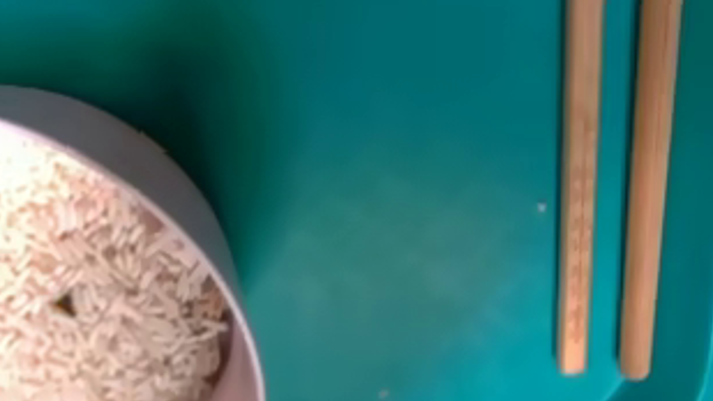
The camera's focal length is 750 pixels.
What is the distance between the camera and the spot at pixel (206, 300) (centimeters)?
17.0 centimeters
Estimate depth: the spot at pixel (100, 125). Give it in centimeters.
15.0 centimeters
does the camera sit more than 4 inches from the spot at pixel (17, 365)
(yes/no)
yes
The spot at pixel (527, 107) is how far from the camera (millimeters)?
171 millimeters
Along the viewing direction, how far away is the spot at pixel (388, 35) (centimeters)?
16.3 centimeters
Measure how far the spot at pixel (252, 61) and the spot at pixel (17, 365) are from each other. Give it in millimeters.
92 millimeters
